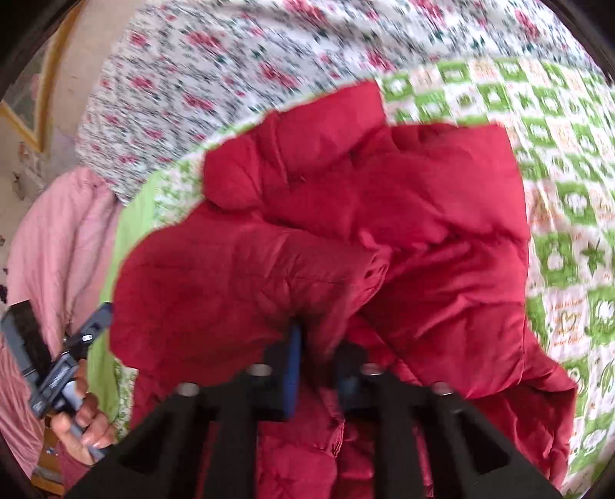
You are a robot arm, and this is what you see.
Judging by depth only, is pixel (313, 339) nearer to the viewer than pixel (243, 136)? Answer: yes
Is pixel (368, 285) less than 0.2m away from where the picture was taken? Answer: yes
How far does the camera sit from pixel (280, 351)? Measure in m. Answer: 0.093
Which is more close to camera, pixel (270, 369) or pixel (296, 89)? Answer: pixel (270, 369)
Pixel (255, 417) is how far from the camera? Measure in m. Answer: 0.064
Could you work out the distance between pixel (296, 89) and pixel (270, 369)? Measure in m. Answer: 0.351
